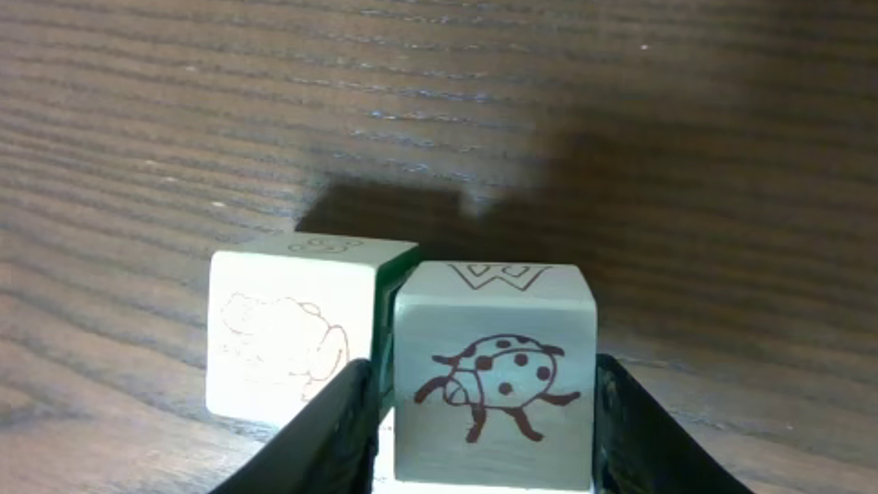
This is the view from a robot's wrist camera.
Which vertical edge of the picture, right or left, is furthest from the faint-drawing cube near [290, 330]? Answer in JSON.
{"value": "right"}

From which side should air be blown at the faint-drawing cube near [290, 330] to move it away from the photo's middle, right or left? Answer in JSON.
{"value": "right"}

